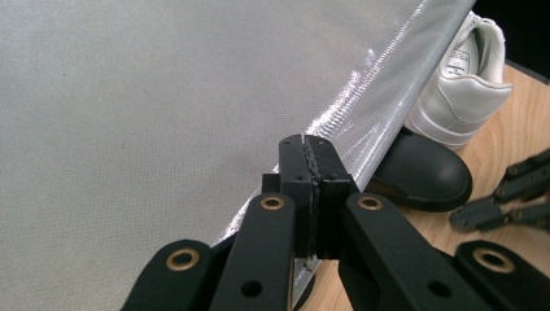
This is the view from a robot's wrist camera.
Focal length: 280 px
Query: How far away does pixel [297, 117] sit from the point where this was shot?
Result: roughly 126 mm
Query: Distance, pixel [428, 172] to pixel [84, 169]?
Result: roughly 295 mm
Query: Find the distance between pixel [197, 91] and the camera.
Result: roughly 123 mm
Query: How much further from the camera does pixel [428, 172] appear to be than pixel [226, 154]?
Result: roughly 175 mm
